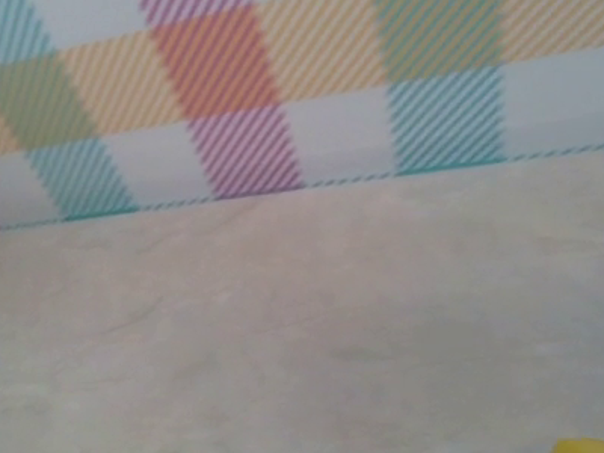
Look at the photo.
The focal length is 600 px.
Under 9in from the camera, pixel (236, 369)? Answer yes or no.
no
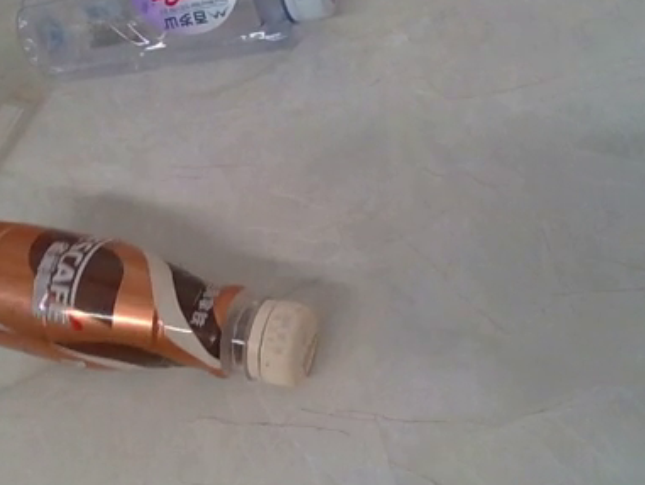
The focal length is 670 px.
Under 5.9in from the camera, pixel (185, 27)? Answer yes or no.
no
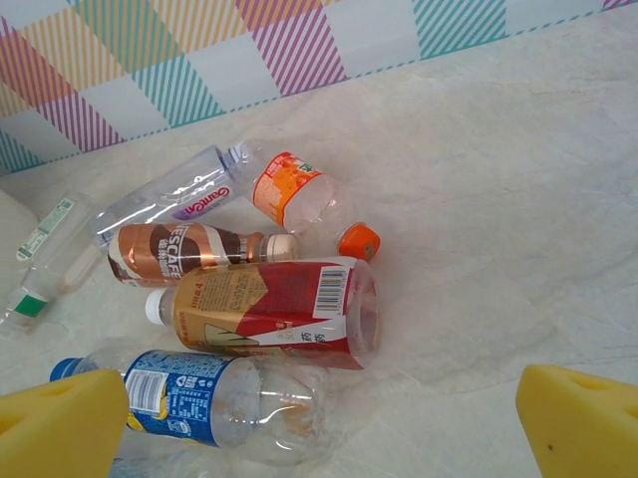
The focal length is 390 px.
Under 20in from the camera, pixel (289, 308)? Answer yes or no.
yes
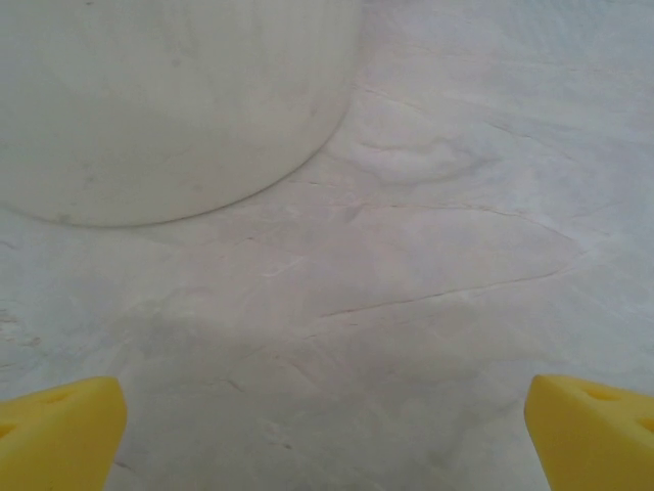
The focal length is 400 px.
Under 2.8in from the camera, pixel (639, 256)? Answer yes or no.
no
